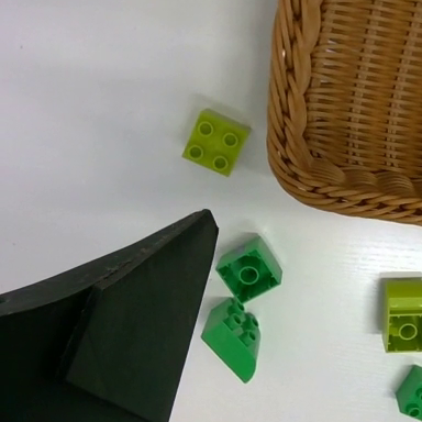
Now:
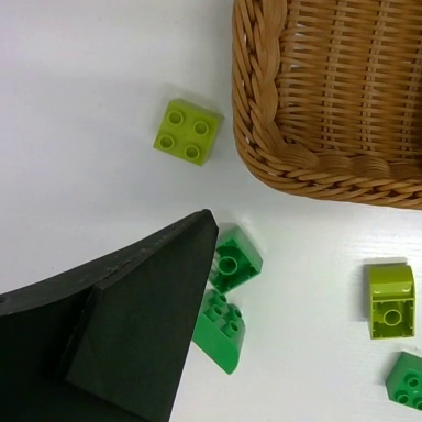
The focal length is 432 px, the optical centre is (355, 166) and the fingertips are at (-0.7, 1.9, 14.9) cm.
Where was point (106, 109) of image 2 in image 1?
[132, 114]
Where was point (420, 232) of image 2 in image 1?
out of view
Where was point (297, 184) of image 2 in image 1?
[326, 200]
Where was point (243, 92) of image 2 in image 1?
[278, 108]
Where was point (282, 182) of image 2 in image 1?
[312, 198]
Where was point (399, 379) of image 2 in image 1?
[411, 393]
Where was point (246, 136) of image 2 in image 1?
[278, 151]
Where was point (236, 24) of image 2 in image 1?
[276, 41]
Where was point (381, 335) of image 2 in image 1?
[396, 349]
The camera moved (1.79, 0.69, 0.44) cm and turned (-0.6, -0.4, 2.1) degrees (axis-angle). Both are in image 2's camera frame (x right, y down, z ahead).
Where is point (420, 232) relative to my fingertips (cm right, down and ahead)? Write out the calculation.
Same point in image 1: out of view, so can't triangulate
Depth by eye ≈ 31.2 cm
Right of the camera = (x - centre x) · depth / focal length = (420 - 355) · 31.2 / 432 = 4.7 cm
Down from the camera = (y - centre y) · depth / focal length = (232 - 166) · 31.2 / 432 = 4.8 cm
Offset = (right, down, depth) - fingertips = (4.7, 4.8, 31.2) - (-0.7, 1.9, 14.9) = (5.4, 2.9, 16.3) cm
Would closing now pinch that exact spot? no
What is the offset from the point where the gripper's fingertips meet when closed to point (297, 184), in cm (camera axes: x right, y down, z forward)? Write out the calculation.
Same point in image 1: (326, 200)
Lens distortion: small
Corrected for the turn = (326, 200) rotated by (0.6, 0.4, -2.1) degrees = (330, 196)
Parallax in x = 330 - 297 = 33 px
Pixels from centre = 330 - 355 = -25 px
Depth = (focal length · move right - pixels from centre · move ahead) / parallax = (432 · 1.79 - (-25) · 0.44) / 33 = (773.28 - (-11)) / 33 = 784.28 / 33 = 23.8 cm
Right of the camera = (x - centre x) · depth / focal length = (297 - 355) · 23.8 / 432 = -3.2 cm
Down from the camera = (y - centre y) · depth / focal length = (184 - 166) · 23.8 / 432 = 1.0 cm
Offset = (right, down, depth) - fingertips = (-3.2, 1.0, 23.8) - (-0.7, 1.9, 14.9) = (-2.5, -0.9, 8.9) cm
Would closing now pinch that exact spot? no
